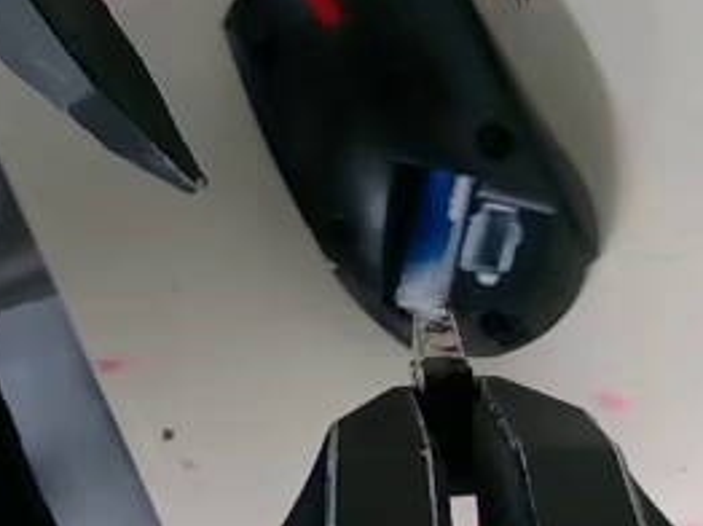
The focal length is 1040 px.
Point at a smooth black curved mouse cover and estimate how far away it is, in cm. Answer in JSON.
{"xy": [436, 189], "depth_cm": 22.2}
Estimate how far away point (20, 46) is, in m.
0.183
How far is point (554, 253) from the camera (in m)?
0.226
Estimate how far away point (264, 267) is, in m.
0.265
